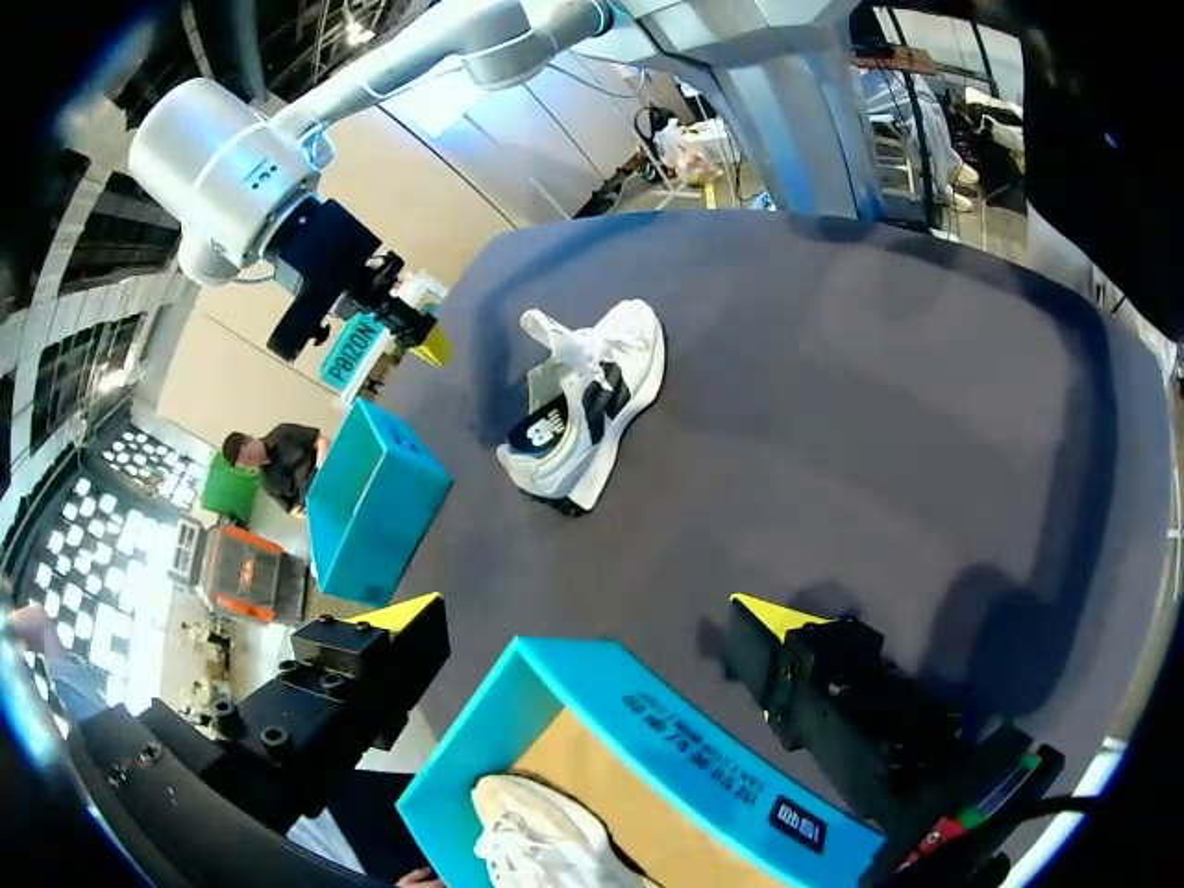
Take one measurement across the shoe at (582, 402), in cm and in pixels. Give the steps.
Real size ~ 22.3 cm
Edge pixels: (562, 510), (597, 324)
Size in pixels = sqrt((597 - 562)**2 + (510 - 324)**2) = 189 px
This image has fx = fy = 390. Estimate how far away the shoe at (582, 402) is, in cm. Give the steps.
Depth = focal length * real size / size in pixels = 390 * 22.3 / 189 = 46.0 cm
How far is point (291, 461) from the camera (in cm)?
172.2
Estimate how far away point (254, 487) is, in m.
4.189
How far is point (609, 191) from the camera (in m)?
2.387
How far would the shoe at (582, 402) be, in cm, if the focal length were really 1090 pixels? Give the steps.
Depth = focal length * real size / size in pixels = 1090 * 22.3 / 189 = 128.6 cm
